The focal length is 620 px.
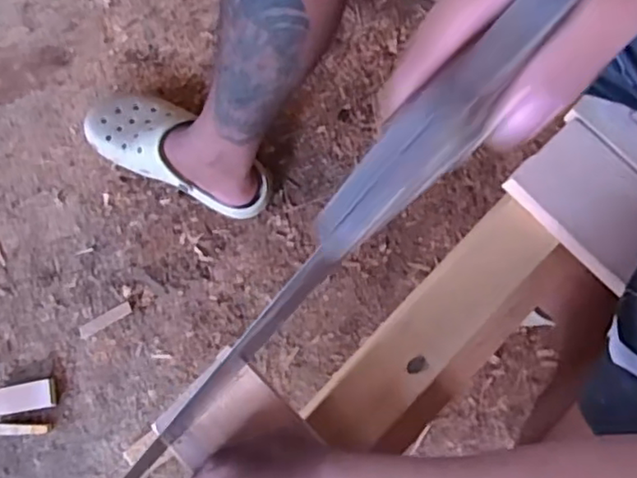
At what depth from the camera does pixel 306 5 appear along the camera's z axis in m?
0.548

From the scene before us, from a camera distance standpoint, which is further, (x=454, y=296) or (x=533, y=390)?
(x=533, y=390)

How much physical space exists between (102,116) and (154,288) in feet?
0.819

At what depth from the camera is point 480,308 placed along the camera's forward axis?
18.16 inches

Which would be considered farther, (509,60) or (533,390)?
(533,390)

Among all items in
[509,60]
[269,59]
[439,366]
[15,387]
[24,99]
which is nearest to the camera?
[509,60]

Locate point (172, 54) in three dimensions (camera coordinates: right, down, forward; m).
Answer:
(-0.221, -0.278, 0.923)

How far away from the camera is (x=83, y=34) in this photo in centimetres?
94.0

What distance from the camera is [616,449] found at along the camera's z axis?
0.274 meters

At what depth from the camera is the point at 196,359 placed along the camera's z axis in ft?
2.788

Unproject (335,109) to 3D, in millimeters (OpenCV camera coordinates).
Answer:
(25, -191, 915)

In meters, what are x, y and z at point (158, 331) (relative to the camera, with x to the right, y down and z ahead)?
(-0.223, 0.128, 0.859)

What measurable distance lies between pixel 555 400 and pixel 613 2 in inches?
13.17

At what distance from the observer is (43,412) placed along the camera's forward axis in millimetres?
825

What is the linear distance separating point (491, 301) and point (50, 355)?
2.078 ft

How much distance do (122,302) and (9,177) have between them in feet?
0.864

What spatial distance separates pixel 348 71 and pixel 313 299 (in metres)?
0.343

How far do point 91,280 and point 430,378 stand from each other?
57.6 cm

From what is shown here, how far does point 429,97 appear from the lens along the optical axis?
251 millimetres

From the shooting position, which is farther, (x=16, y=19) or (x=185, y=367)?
(x=16, y=19)

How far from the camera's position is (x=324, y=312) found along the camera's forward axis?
862mm

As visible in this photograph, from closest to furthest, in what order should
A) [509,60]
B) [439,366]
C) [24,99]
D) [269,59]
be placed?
[509,60] < [439,366] < [269,59] < [24,99]

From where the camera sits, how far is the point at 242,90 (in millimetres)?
651
